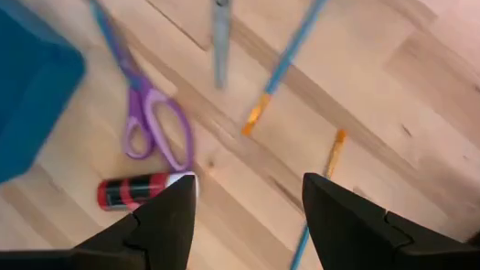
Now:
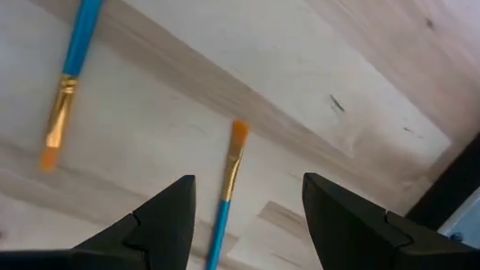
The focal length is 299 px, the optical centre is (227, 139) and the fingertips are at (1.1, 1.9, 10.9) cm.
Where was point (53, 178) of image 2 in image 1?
[245, 140]
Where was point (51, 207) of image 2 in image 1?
[240, 157]
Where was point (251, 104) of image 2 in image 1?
[349, 121]
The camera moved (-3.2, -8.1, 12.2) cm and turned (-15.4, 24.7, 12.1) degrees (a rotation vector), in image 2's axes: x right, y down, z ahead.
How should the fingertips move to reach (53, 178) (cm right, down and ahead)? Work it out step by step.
In image 1: (245, 140)
Lens distortion: small
Without the rotation = (245, 140) rotated by (15.4, -24.7, -12.1) degrees = (99, 65)
Parallax in y = 65 − 178 = -113 px
Pixels from centre = 65 − 139 = -74 px
Depth = (focal length × move down − pixels from centre × move ahead) / parallax = (299 × (-8.1) − (-74) × 12.2) / (-113) = (-2421.9 − (-902.8)) / (-113) = -1519.1 / (-113) = 13.4 cm
Right of the camera = (x − centre x) × depth / focal length = (53 − 227) × 13.4 / 299 = -7.8 cm
Down from the camera = (y − centre y) × depth / focal length = (178 − 139) × 13.4 / 299 = 1.7 cm
Offset = (right, down, depth) − fingertips = (-7.8, 1.7, 13.4) − (1.1, 1.9, 10.9) = (-8.9, -0.2, 2.5) cm
Between the fingers? no
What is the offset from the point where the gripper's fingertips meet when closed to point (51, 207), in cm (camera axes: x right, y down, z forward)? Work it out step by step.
In image 1: (240, 157)
Lens distortion: small
Without the rotation = (240, 157) rotated by (15.4, -24.7, -12.1) degrees = (99, 85)
Parallax in y = 85 − 207 = -122 px
Pixels from centre = 85 − 139 = -54 px
Depth = (focal length × move down − pixels from centre × move ahead) / parallax = (299 × (-8.1) − (-54) × 12.2) / (-122) = (-2421.9 − (-658.8)) / (-122) = -1763.1 / (-122) = 14.5 cm
Right of the camera = (x − centre x) × depth / focal length = (51 − 227) × 14.5 / 299 = -8.5 cm
Down from the camera = (y − centre y) × depth / focal length = (207 − 139) × 14.5 / 299 = 3.3 cm
Offset = (right, down, depth) − fingertips = (-8.5, 3.3, 14.5) − (1.1, 1.9, 10.9) = (-9.6, 1.4, 3.6) cm
Between the fingers? no
